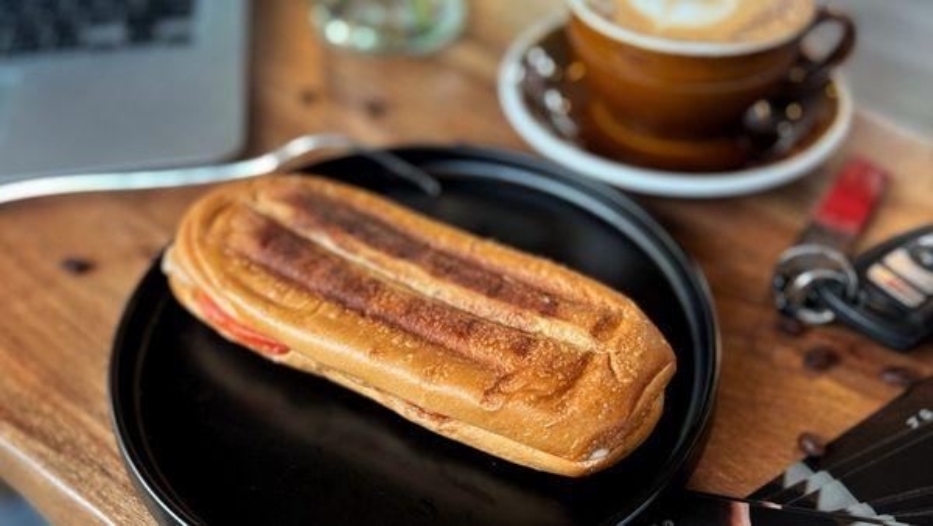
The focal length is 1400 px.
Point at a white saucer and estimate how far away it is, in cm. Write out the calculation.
Location: (656, 176)
Edges: (504, 111), (812, 170)
Size in the image = √((812 - 504)² + (170 - 111)²) = 314 px
Real size ≈ 13.7 cm
Distance from the camera = focal length × real size / size in the image = 1400 × 13.7 / 314 = 61.1 cm
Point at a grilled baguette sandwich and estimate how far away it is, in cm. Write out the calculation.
Location: (425, 319)
Edges: (182, 226), (658, 408)
Size in the image = √((658 - 182)² + (408 - 226)²) = 510 px
Real size ≈ 18.8 cm
Distance from the camera = focal length × real size / size in the image = 1400 × 18.8 / 510 = 51.6 cm
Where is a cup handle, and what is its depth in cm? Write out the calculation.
Location: (831, 59)
Edges: (798, 91), (846, 14)
Size in the image = √((846 - 798)² + (91 - 14)²) = 91 px
Real size ≈ 4.1 cm
Distance from the camera = focal length × real size / size in the image = 1400 × 4.1 / 91 = 63.1 cm
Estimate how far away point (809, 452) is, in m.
0.517
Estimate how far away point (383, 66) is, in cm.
72.0
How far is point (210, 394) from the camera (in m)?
0.532
